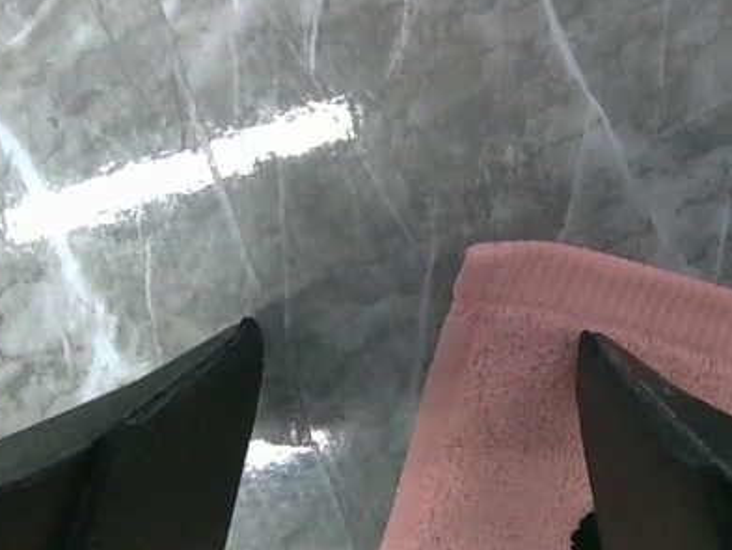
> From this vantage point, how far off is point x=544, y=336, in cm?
15 cm.
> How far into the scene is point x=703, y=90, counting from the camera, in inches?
5 in.
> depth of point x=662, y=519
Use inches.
3 in.
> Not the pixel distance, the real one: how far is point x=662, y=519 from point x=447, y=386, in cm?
7 cm.
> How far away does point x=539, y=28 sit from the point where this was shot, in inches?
5 in.
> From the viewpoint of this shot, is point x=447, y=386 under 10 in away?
Yep.
